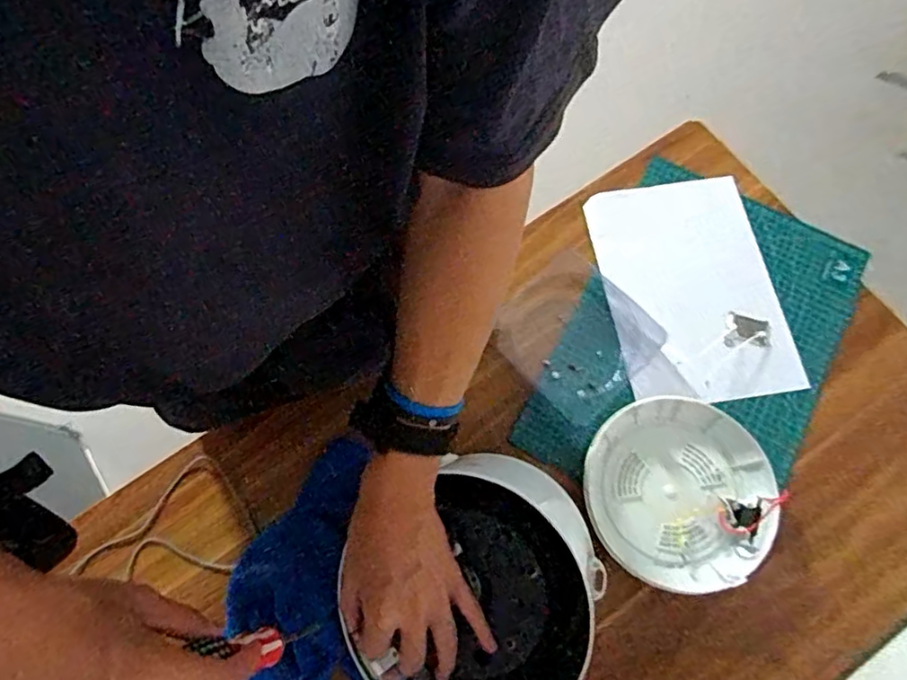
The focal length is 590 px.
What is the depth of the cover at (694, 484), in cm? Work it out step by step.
Opposite edges: (583, 498), (782, 498)
Real size: about 21.9 cm
Size in pixels = 782 - 583 = 199 px
Distance from the camera = focal length * real size / size in pixels = 590 * 21.9 / 199 = 64.9 cm
